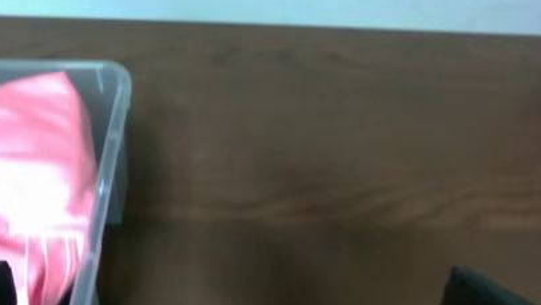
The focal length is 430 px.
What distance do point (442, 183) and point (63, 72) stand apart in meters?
0.41

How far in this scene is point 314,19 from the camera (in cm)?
66.1

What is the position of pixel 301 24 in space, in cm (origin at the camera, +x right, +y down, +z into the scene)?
(4.6, -19.5, 66.6)

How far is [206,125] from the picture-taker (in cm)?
52.2

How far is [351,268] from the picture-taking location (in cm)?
42.4

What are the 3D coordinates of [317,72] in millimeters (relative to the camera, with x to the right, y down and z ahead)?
(63, -110, 607)

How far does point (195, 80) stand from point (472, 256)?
0.38 meters

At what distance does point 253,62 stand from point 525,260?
39.0 cm

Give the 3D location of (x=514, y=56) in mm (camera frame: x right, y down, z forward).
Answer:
(362, -143, 677)

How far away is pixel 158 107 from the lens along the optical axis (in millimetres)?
531

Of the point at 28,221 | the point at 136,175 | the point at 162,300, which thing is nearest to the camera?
the point at 28,221

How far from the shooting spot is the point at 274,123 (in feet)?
1.76

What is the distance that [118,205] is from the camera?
0.40 metres

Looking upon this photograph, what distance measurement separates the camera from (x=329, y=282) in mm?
411

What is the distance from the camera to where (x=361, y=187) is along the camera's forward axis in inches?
19.20

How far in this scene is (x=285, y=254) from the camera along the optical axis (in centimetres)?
42.5

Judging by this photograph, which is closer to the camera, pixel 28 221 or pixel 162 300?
pixel 28 221

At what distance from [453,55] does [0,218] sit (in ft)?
2.05

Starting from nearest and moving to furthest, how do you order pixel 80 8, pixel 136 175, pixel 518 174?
1. pixel 136 175
2. pixel 518 174
3. pixel 80 8

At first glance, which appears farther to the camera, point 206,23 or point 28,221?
point 206,23

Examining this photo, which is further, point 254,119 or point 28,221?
point 254,119

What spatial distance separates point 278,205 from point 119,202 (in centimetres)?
16.2

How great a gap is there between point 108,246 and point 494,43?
63.0cm
